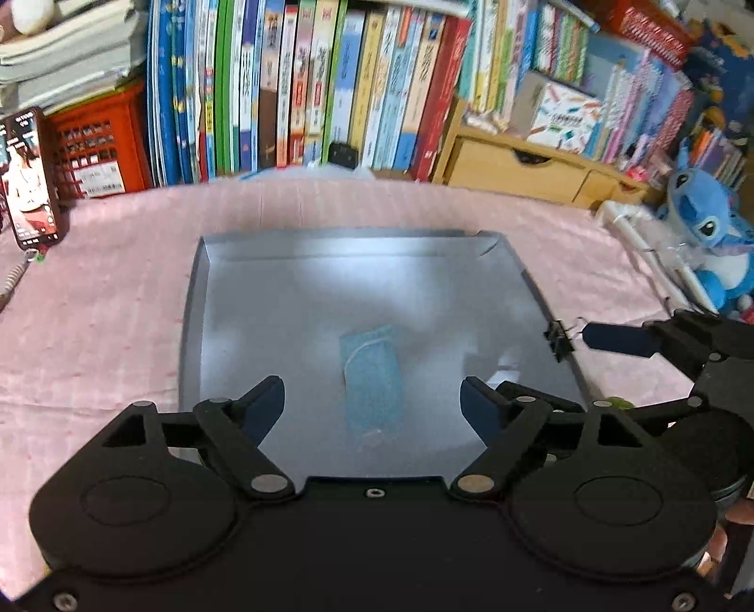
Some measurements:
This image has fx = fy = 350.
<question>If an object at the centre and the red crate at <99, 141> were listed from left to right, would the red crate at <99, 141> be listed after or before the centre object?</question>
<answer>Before.</answer>
<question>Which direction word would mislead someone about where the folded blue face mask is relative to the black binder clip, right or left?</question>
<answer>Right.</answer>
<question>Turn this photo 90° to the right: does the folded blue face mask end up below or above the black binder clip?</question>
<answer>Above.</answer>
